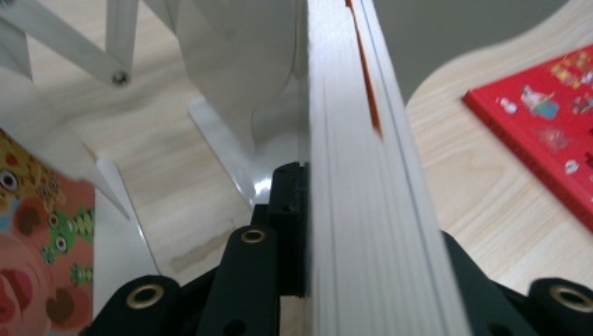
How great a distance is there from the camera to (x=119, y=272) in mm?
155

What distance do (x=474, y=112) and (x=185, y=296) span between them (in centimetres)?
25.0

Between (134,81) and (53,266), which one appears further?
(134,81)

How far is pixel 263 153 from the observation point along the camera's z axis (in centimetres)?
20.0

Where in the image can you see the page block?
(364,210)

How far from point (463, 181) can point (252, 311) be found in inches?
7.73

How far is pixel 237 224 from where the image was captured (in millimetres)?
175

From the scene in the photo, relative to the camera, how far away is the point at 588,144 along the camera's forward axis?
0.220m

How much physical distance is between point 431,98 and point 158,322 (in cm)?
24.8

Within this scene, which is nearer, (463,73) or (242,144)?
(242,144)

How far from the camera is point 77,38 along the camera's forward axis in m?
0.140

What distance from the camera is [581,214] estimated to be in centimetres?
19.6

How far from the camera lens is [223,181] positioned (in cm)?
18.8

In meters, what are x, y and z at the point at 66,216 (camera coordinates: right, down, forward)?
(-0.109, 0.023, 0.143)

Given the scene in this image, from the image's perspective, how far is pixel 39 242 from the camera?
0.404 feet

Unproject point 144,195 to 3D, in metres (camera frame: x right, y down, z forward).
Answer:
(-0.090, 0.016, 0.179)

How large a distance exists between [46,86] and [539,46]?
42.9cm

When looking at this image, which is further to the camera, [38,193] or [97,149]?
[97,149]
